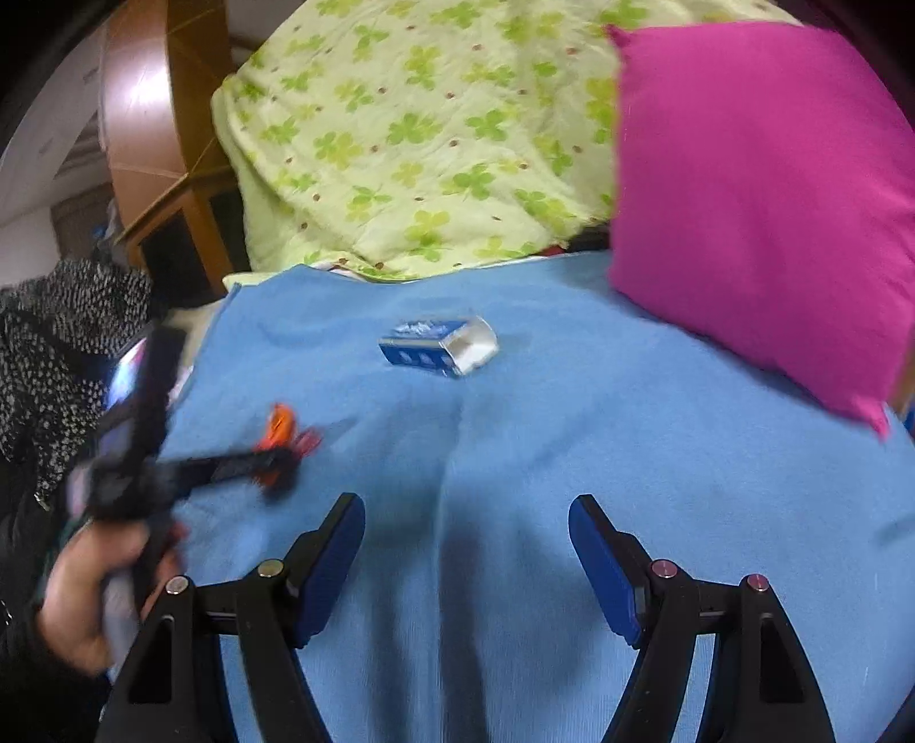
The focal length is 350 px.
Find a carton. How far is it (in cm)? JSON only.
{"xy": [437, 346], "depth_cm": 28.1}
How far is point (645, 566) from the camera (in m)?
0.074
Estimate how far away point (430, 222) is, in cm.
67.8
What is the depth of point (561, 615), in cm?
14.2
